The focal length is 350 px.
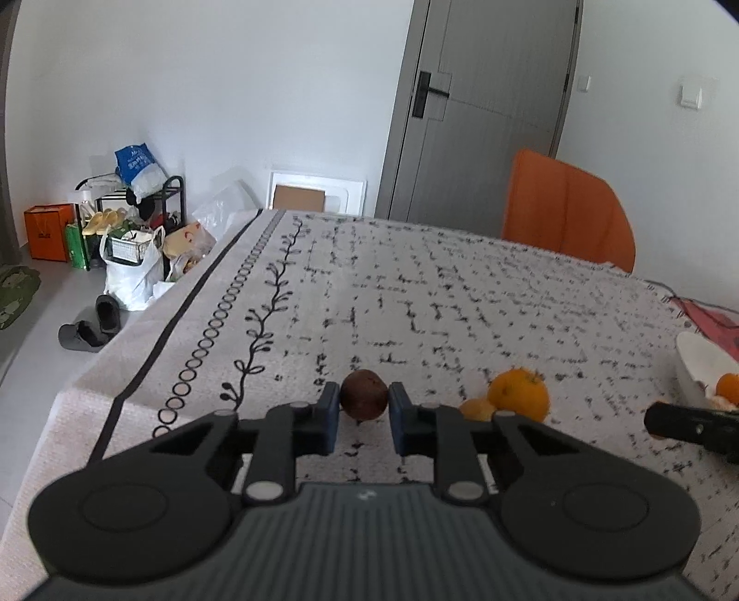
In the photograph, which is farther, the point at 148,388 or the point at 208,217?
the point at 208,217

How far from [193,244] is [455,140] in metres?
1.332

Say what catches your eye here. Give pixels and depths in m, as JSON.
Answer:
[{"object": "dark brown round fruit", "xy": [364, 401], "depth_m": 0.140}, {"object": "patterned tablecloth", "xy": [416, 286], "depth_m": 0.311}, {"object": "orange chair", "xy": [568, 208], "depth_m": 0.742}, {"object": "grey door", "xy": [485, 106], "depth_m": 1.377}]

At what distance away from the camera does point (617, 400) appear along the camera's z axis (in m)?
0.216

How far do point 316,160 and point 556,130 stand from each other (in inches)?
49.29

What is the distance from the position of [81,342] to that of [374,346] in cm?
140.6

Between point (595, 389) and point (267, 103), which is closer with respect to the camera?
point (595, 389)

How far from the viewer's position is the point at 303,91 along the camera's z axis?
1.327 metres

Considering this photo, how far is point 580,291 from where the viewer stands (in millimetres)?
375

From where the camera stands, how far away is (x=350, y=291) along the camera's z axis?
0.941ft

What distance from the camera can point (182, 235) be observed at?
143.0cm

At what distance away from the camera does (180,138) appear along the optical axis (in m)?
1.387

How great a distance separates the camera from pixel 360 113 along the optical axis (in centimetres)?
140.1

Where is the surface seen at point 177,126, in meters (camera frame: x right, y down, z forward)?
(-0.946, -0.914, 1.352)

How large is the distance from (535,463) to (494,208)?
5.945ft

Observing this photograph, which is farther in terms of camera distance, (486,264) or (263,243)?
(486,264)

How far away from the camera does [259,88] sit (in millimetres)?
1302

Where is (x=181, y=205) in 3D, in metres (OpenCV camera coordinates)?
(-0.963, -0.538, 1.543)
